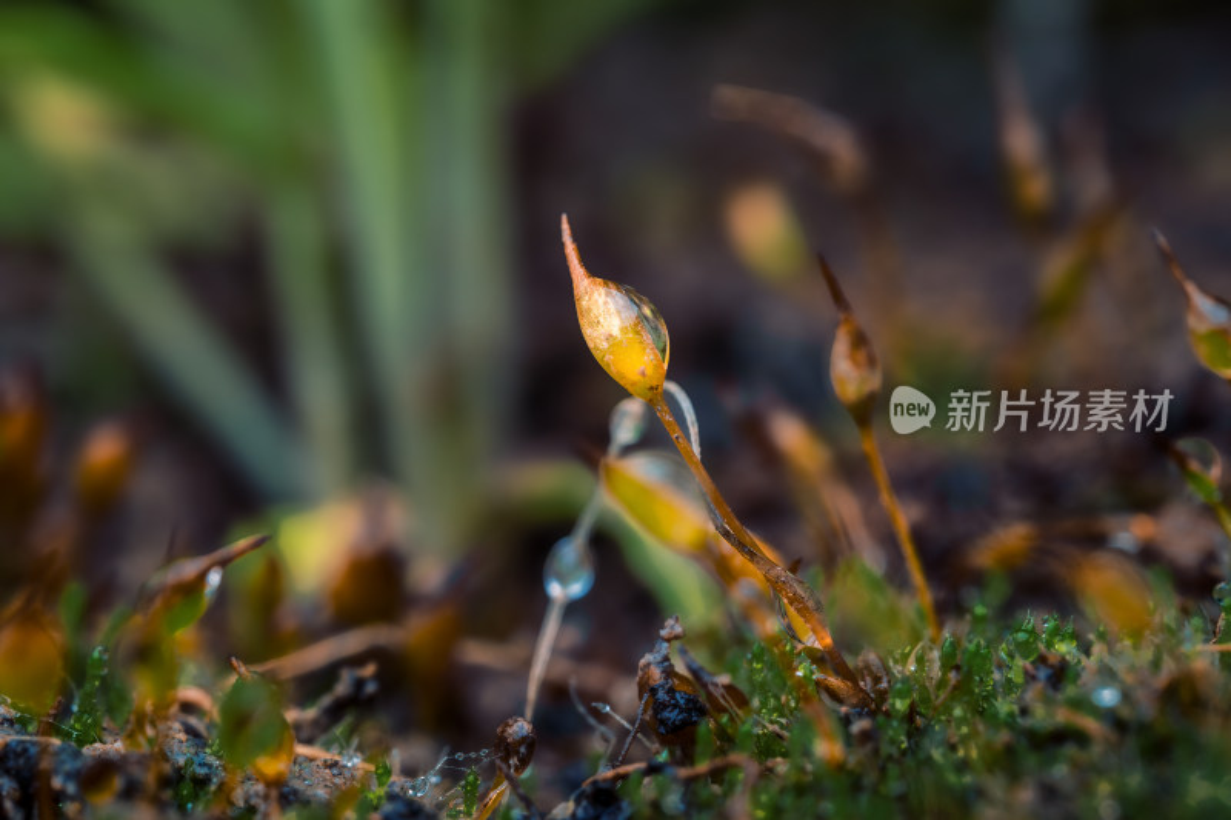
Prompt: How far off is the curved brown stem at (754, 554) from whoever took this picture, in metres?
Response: 0.023 m.

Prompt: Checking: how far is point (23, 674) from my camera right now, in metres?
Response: 0.025 m.

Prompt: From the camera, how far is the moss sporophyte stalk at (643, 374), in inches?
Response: 0.9 in.

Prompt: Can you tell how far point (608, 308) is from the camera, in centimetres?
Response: 2.3 cm.

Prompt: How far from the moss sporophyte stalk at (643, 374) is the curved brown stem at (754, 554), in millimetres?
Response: 4 mm.

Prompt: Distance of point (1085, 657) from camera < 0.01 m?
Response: No.

